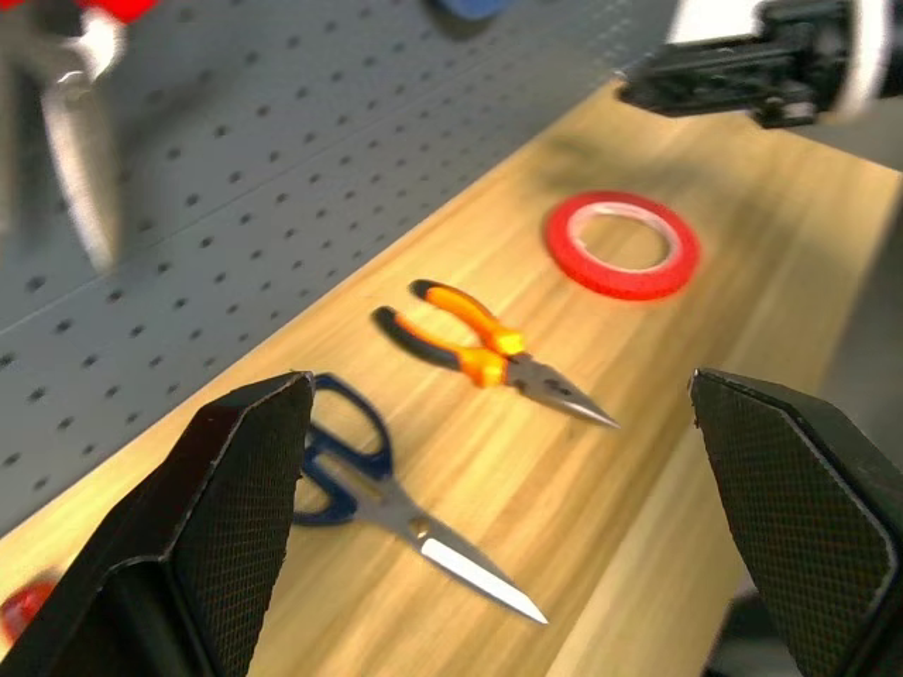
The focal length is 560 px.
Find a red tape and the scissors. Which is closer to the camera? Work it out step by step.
Red tape: pixel (659, 281), depth ≈ 37.4 cm
Scissors: pixel (390, 511), depth ≈ 27.1 cm
Comparison: 27.1 < 37.4
Closer to the camera: scissors
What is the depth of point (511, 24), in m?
0.394
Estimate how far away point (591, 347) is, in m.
0.344
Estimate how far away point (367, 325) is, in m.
0.351
